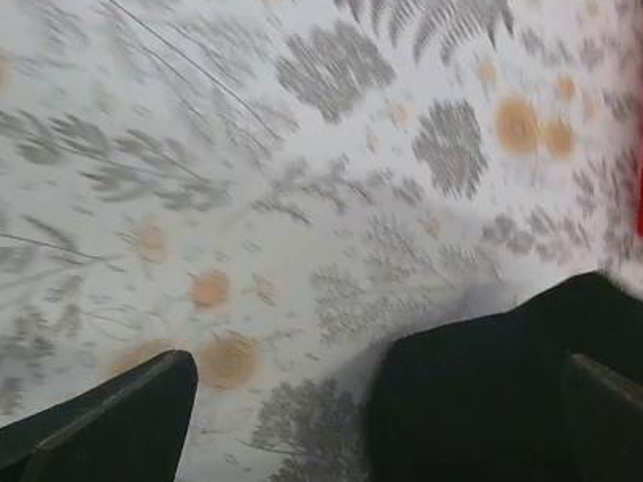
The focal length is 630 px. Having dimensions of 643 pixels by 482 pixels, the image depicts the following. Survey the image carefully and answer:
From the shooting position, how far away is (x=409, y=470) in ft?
1.103

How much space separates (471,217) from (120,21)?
229mm

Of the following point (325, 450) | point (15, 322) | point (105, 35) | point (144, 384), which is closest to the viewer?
point (144, 384)

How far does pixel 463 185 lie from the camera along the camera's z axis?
15.74 inches

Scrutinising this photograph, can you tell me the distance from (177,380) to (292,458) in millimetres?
214

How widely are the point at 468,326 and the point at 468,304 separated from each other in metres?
0.037

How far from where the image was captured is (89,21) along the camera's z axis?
309mm

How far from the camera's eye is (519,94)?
425 mm

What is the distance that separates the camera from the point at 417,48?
390 mm

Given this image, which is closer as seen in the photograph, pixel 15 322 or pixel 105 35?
pixel 15 322

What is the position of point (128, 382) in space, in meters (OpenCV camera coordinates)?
(-0.038, 0.028, 0.124)

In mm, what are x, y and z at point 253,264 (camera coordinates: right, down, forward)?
(-35, 13, 336)

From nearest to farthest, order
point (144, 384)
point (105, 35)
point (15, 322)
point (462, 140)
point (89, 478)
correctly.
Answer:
point (89, 478)
point (144, 384)
point (15, 322)
point (105, 35)
point (462, 140)

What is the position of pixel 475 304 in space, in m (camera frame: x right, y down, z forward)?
(0.101, 0.042, 0.399)

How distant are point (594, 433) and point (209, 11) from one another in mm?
288

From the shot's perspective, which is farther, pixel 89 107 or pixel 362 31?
pixel 362 31

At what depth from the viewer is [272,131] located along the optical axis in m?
0.346

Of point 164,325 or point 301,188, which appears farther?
point 301,188

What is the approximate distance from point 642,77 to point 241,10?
0.328 metres

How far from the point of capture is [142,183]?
314 mm

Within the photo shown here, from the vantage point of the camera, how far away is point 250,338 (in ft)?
1.090

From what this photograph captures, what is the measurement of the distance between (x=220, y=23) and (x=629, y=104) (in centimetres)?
32.3

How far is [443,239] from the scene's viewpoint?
15.37 inches
